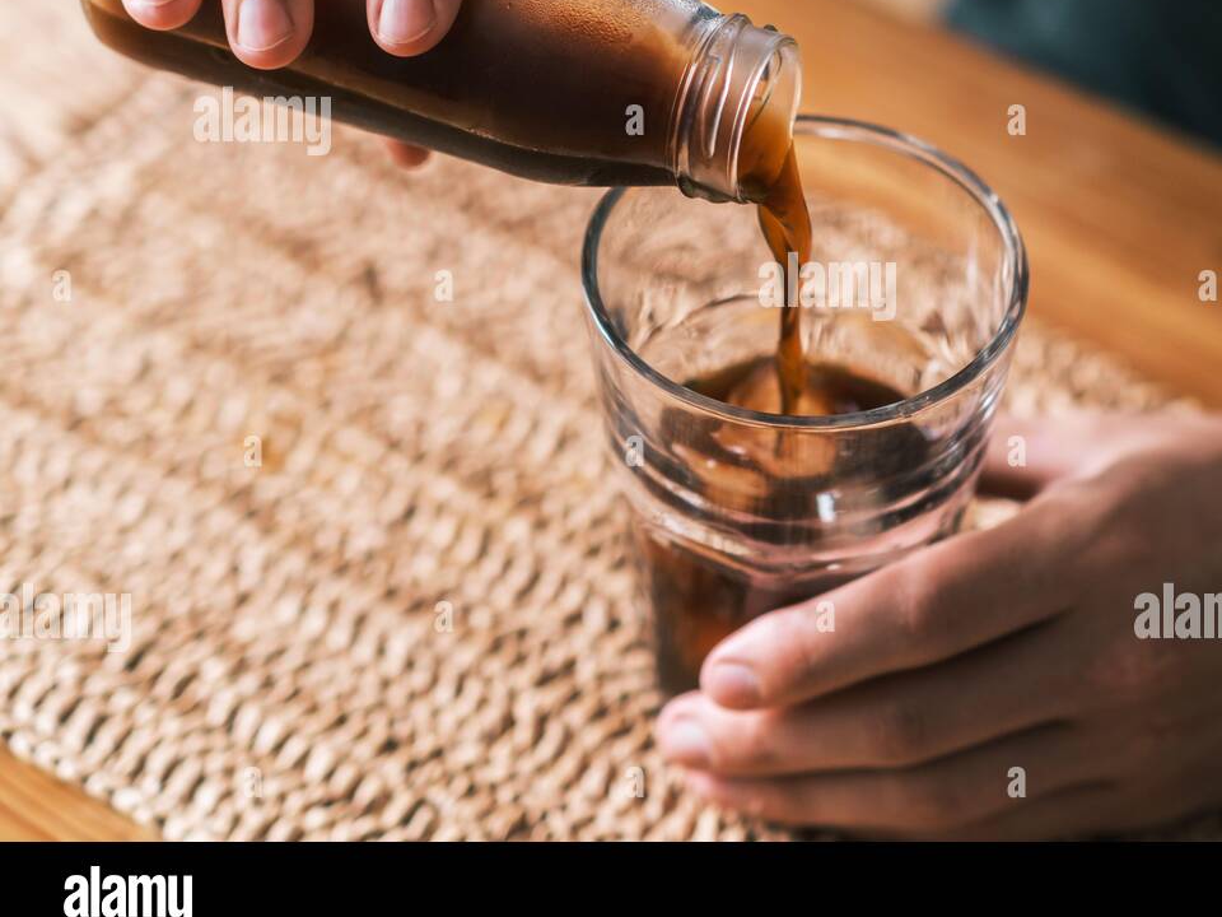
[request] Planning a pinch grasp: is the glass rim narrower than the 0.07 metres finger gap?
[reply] No.
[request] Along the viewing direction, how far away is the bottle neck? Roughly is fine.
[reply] ~0.42 metres.
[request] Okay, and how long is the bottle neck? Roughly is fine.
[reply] ~0.03 metres.
